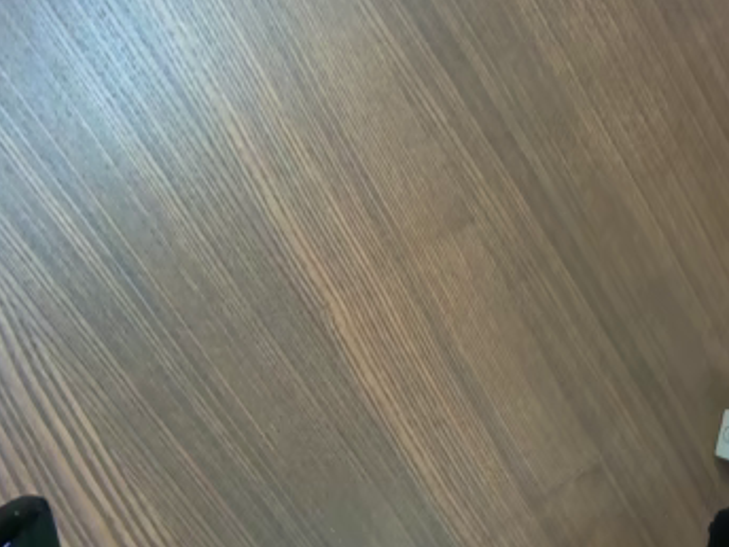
Which is farther out, the spot at pixel 615,444 or the spot at pixel 100,486?
=> The spot at pixel 615,444.
Any idea how far the spot at pixel 331,107 is from the spot at pixel 100,486? A rough figure will do.
=> 22 centimeters.
What distance is the spot at pixel 374,393 from the camera at? A rough figure will do.
=> 37 centimeters.
What's the depth of the spot at pixel 24,304 in this frame? A rough figure will do.
=> 33 centimeters.
Depth to the spot at pixel 270,435, please. A rough figure will do.
=> 35 centimeters.
